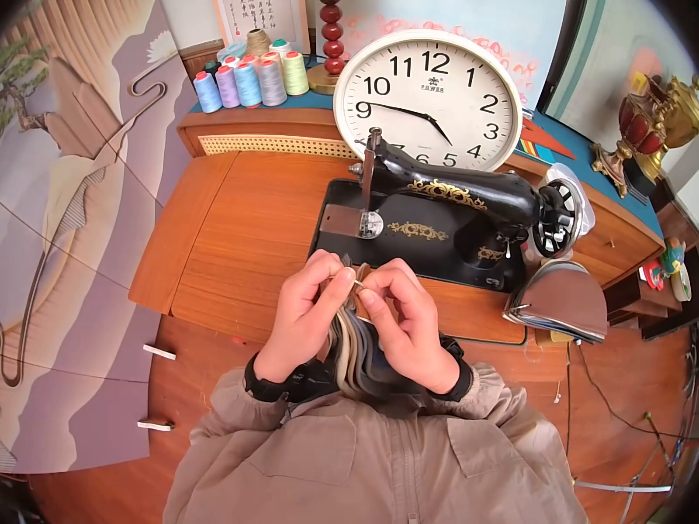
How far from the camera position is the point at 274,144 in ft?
1.881

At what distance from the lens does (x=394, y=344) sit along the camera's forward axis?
23.2cm

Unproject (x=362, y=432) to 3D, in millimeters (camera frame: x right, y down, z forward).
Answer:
(14, 165, 223)

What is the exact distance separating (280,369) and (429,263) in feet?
1.175

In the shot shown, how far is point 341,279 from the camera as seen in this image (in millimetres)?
235

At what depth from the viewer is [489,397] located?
267mm

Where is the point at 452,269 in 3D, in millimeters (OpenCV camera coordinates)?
(204, 14, 506)

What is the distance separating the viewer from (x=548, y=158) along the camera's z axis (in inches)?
18.47

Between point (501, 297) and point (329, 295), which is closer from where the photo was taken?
point (329, 295)

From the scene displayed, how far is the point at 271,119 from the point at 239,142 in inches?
4.32

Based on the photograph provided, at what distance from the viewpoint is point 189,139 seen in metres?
0.570

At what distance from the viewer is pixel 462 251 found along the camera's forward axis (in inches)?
19.22

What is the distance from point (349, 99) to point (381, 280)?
336mm

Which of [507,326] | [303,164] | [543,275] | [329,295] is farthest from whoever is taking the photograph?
[303,164]

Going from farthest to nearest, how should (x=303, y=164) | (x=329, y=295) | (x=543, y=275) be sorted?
1. (x=303, y=164)
2. (x=543, y=275)
3. (x=329, y=295)

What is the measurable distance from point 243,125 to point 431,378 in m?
0.626

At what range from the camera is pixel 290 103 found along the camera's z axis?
52.3cm

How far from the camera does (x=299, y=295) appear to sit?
0.761 ft

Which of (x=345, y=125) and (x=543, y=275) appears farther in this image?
(x=345, y=125)

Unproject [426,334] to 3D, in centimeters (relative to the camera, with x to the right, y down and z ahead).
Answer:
(7.2, 6.7, 23.6)

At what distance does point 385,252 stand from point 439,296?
0.135m

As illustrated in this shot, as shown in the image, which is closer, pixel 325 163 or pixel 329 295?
pixel 329 295

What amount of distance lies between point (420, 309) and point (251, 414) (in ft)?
0.742
